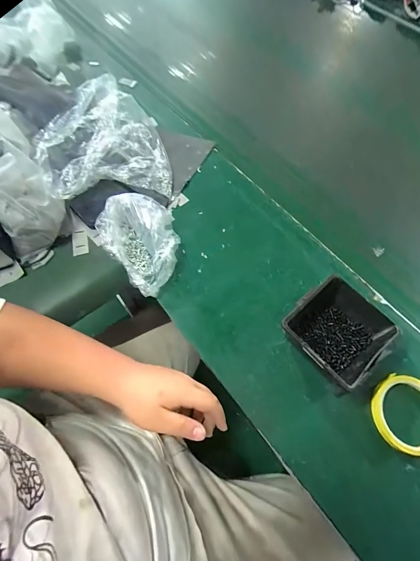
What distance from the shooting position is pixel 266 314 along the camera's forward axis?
472mm

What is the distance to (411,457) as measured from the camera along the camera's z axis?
0.38m

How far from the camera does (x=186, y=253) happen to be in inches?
20.13

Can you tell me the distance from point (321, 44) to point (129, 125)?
2.702 feet

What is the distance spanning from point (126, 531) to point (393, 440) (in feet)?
1.11

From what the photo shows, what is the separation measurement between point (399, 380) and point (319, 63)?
114.0 cm

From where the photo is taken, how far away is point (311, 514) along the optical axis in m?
0.52

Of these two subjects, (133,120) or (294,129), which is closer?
(133,120)

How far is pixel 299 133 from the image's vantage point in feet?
4.46

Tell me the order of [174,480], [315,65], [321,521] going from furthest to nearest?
1. [315,65]
2. [321,521]
3. [174,480]

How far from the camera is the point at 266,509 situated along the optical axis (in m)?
0.51

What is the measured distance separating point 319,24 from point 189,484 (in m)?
1.26

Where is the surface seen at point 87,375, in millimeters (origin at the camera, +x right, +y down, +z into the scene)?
(-153, 119, 374)

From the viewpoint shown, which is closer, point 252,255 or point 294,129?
point 252,255

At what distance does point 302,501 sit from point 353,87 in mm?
1301

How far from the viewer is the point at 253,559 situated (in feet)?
1.47

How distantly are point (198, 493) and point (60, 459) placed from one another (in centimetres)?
26.4

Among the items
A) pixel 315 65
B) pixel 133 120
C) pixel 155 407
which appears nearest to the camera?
pixel 155 407

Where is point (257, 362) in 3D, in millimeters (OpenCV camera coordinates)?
(71, 122, 444)

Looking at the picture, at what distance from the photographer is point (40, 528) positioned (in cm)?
24.2

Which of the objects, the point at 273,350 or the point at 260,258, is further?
the point at 260,258

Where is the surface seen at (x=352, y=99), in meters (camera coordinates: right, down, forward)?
(0.547, -0.694, 1.144)

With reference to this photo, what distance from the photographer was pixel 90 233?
0.52 m
